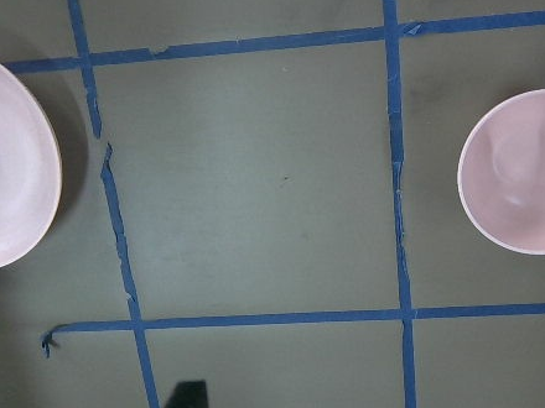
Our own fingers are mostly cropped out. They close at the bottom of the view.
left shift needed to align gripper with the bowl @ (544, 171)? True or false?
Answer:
false
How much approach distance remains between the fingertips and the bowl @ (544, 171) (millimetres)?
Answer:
roughly 294 millimetres
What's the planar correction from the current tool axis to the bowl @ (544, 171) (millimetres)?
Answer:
right by 147 millimetres, up by 38 millimetres
